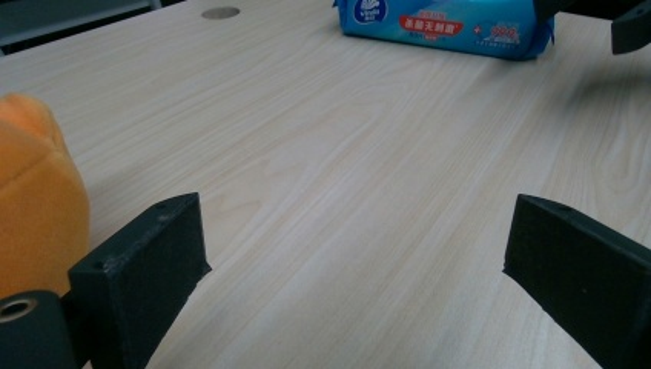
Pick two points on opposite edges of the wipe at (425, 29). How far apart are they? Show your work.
Actual size: about 19.7 cm
Opposite edges: (343, 29), (551, 29)
Size in pixels = 551 - 343 = 208 px
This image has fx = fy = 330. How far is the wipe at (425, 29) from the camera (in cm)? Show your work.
Distance = focal length * actual size / size in pixels = 330 * 19.7 / 208 = 31.3 cm
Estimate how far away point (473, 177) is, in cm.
20.8
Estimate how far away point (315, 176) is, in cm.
21.2
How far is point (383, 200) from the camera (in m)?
0.196
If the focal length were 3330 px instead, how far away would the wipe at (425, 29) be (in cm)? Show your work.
Distance = focal length * actual size / size in pixels = 3330 * 19.7 / 208 = 315.4 cm
